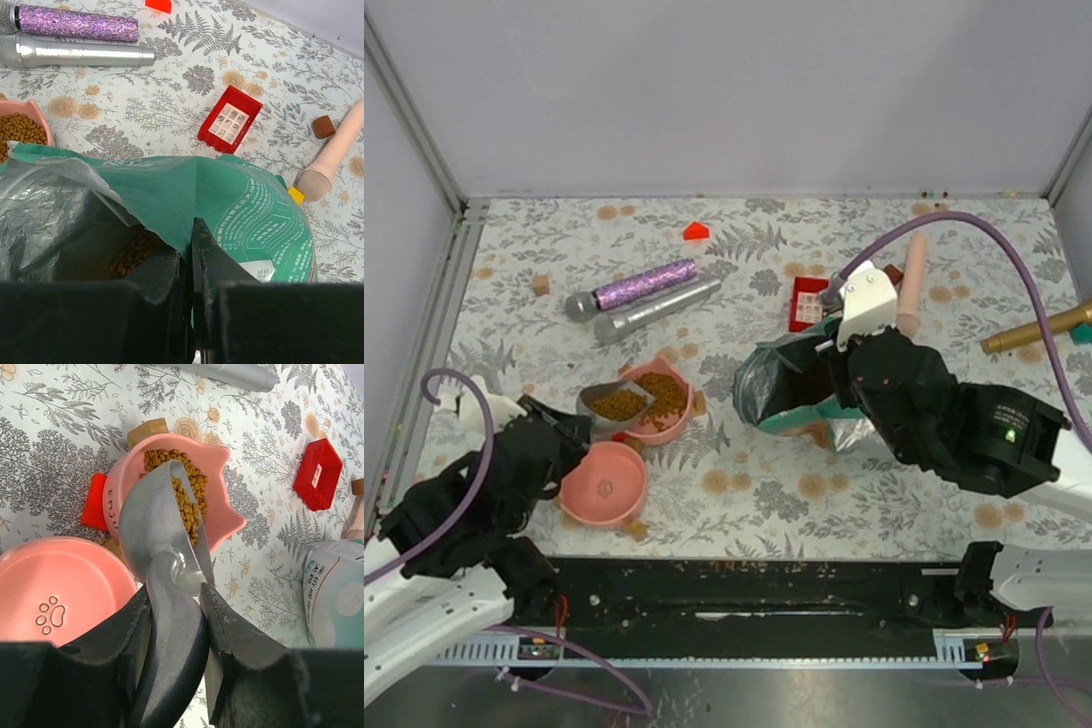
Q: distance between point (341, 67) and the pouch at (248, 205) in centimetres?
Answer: about 56.7 cm
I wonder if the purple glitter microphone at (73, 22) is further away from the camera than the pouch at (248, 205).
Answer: yes
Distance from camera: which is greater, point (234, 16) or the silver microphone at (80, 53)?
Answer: point (234, 16)
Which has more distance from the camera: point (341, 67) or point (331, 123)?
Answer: point (341, 67)
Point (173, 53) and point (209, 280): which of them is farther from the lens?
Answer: point (173, 53)
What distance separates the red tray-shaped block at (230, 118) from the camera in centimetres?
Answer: about 54.2 cm
